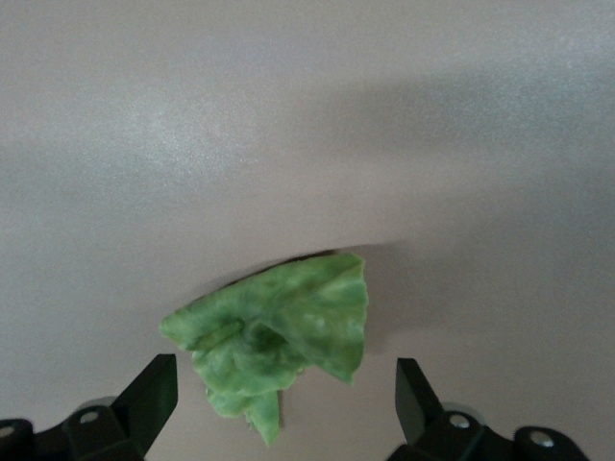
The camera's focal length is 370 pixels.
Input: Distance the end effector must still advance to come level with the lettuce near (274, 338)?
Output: I'd say 22 mm.
